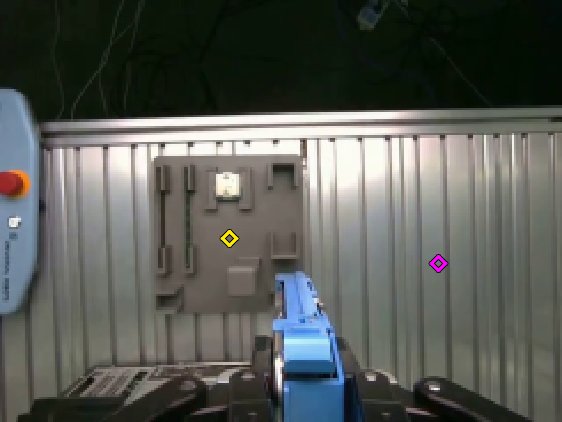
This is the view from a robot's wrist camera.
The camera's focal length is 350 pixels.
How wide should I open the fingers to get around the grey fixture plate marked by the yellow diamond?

I'd say 20.5 centimetres.

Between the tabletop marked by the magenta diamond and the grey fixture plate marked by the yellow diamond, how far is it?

Roughly 30.1 centimetres in a straight line.

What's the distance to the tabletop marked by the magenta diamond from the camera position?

Close to 49.8 centimetres.

